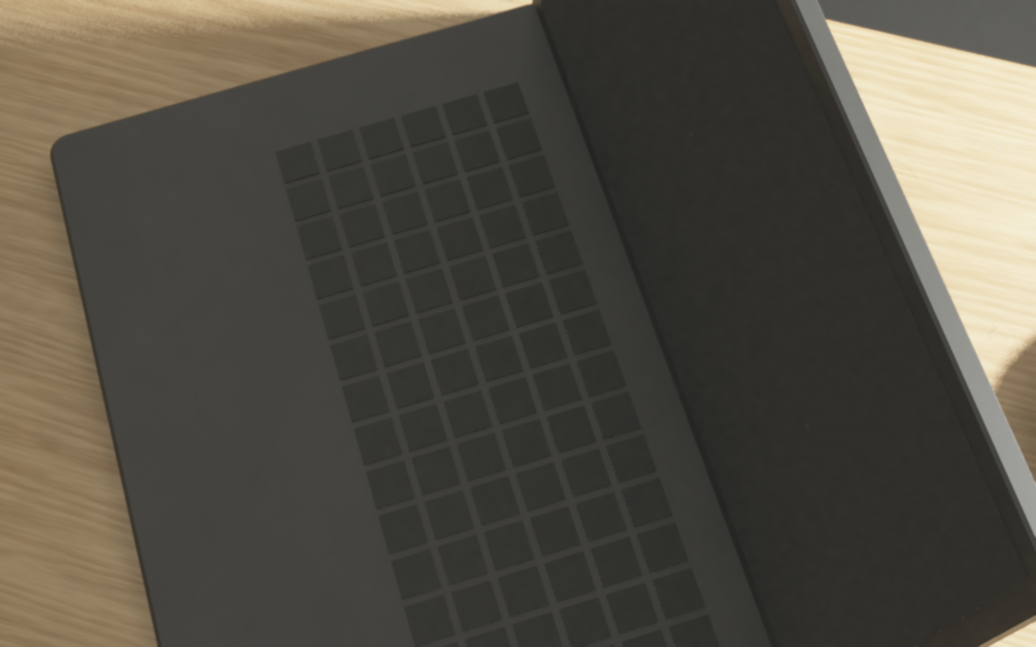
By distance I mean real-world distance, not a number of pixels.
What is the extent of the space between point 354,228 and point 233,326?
66 mm

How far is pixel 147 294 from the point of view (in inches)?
25.50

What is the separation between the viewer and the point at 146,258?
0.654 m

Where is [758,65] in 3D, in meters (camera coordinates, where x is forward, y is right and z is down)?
(0.482, 0.076, -0.081)

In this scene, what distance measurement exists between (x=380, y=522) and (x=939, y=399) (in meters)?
0.259

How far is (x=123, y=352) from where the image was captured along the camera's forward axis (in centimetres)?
63.8

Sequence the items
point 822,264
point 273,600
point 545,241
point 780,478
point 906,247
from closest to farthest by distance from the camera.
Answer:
point 906,247
point 822,264
point 780,478
point 273,600
point 545,241

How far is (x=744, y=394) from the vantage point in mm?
554

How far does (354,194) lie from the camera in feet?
2.167

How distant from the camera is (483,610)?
23.34 inches

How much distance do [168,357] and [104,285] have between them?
45 mm

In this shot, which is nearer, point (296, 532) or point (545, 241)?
point (296, 532)

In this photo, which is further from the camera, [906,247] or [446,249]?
[446,249]

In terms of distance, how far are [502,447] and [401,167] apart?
13.4cm

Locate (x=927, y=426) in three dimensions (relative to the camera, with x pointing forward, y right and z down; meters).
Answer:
(0.428, 0.114, 0.029)

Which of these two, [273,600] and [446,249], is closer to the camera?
[273,600]

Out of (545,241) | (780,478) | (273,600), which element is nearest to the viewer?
(780,478)

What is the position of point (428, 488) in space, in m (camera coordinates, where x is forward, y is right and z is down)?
(0.611, -0.036, 0.066)

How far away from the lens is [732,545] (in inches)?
23.61

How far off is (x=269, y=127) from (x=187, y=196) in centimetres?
4.7

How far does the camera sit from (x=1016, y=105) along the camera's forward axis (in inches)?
26.78

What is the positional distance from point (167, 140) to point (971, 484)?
15.76 inches

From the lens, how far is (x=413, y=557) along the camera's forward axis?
1.973 feet
